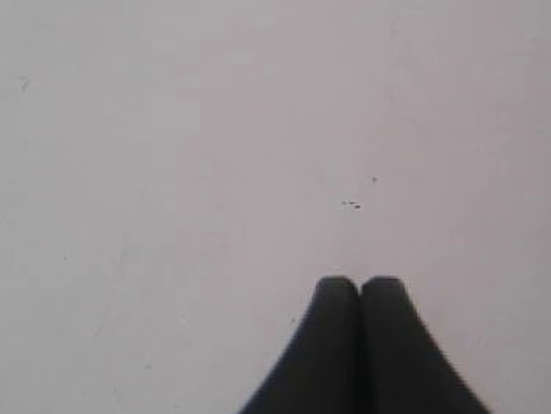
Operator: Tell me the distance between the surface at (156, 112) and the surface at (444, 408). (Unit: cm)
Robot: 32.9
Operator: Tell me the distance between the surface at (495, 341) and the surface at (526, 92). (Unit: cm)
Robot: 12.6
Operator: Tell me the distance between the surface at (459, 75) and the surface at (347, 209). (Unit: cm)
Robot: 9.1
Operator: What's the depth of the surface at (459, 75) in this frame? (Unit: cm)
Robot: 34.4
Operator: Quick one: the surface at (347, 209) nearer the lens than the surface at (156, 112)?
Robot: yes
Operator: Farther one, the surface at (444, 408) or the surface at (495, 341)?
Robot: surface at (495, 341)
